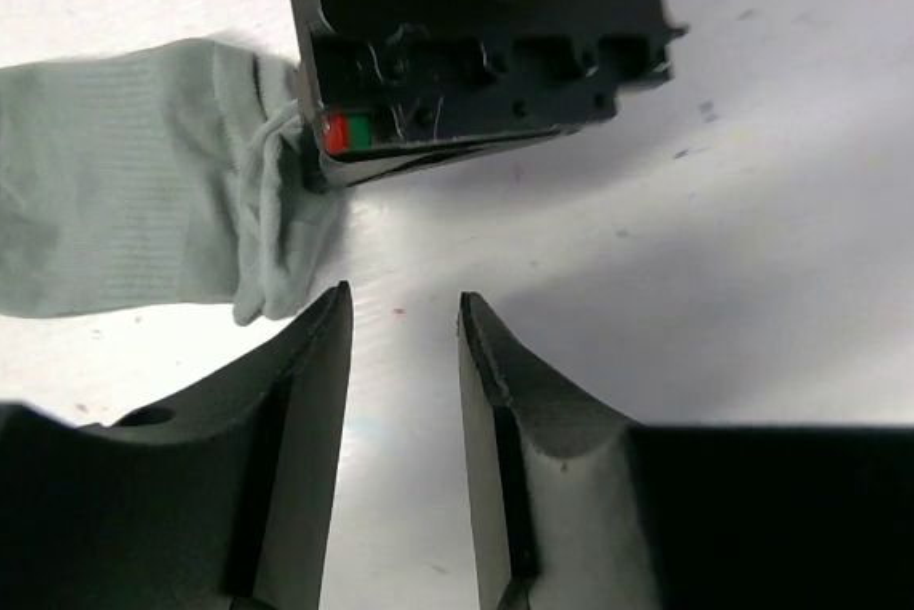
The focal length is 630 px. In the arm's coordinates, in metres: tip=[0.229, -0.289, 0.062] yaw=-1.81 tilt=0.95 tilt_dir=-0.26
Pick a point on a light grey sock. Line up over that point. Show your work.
Light grey sock: at (124, 181)
Spot straight below the gripper: (409, 296)
Gap right in the image ≈ -0.094 m
Gap up in the image ≈ 0.037 m
Image right, in the arm's axes = (cos(yaw), sin(yaw)) = (cos(-1.81), sin(-1.81)) = (-0.237, -0.972)
Image up, in the arm's axes = (-sin(yaw), cos(yaw)) = (0.972, -0.237)
Move = gap right × image right + gap up × image up = -0.094 × (-0.237, -0.972) + 0.037 × (0.972, -0.237) = (0.058, 0.083) m
Goal = tip + move = (0.229, -0.289) + (0.058, 0.083) = (0.287, -0.206) m
Distance to move = √(0.058² + 0.083²) = 0.101 m
Lined up already (within 0.02 m)? 0.101 ≥ 0.02, so no
